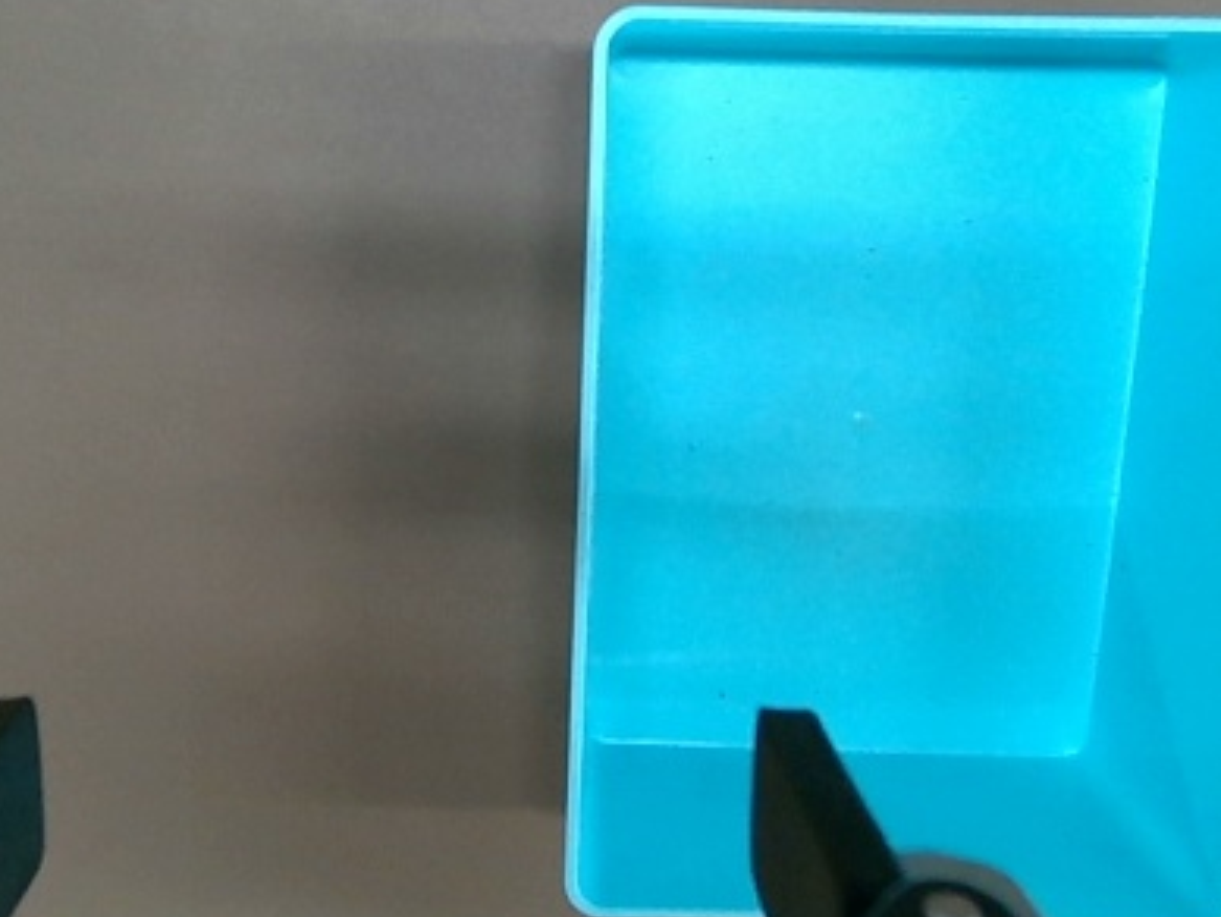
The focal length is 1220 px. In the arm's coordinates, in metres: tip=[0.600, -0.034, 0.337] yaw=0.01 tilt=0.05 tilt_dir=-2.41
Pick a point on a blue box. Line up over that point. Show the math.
Blue box: pixel (958, 299)
Spot straight below the gripper: (486, 317)
Gap right in the image ≈ 0.193 m
Gap up in the image ≈ 0.005 m
Image right, in the arm's axes = (cos(yaw), sin(yaw)) = (cos(0.01), sin(0.01)) = (1.000, 0.010)
Image up, in the arm's axes = (-sin(yaw), cos(yaw)) = (-0.010, 1.000)
Move = gap right × image right + gap up × image up = 0.193 × (1.000, 0.010) + 0.005 × (-0.010, 1.000) = (0.193, 0.007) m
New position = tip + move = (0.600, -0.034) + (0.193, 0.007) = (0.793, -0.027) m
Distance to move = √(0.193² + 0.007²) = 0.193 m
Lined up already (within 0.02 m)? 0.193 ≥ 0.02, so no
